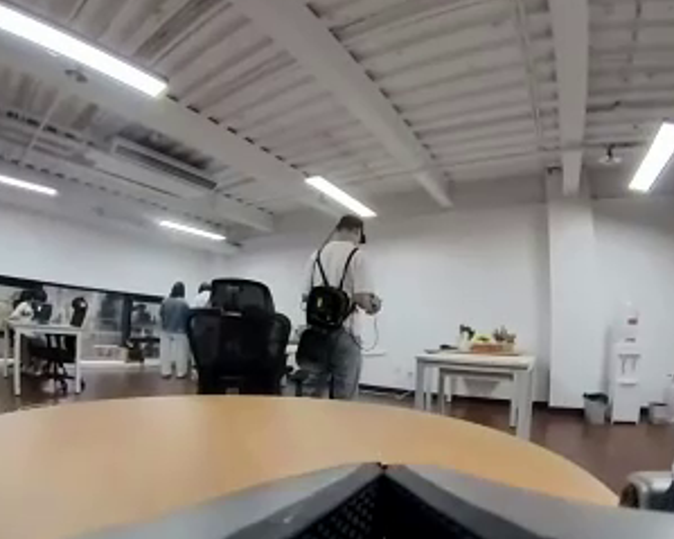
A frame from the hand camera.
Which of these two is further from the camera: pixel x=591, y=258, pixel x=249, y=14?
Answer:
pixel x=591, y=258
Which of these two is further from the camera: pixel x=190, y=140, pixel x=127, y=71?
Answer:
pixel x=190, y=140
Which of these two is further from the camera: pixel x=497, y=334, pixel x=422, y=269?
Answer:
pixel x=422, y=269
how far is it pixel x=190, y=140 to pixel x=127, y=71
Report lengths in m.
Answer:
1.28 m
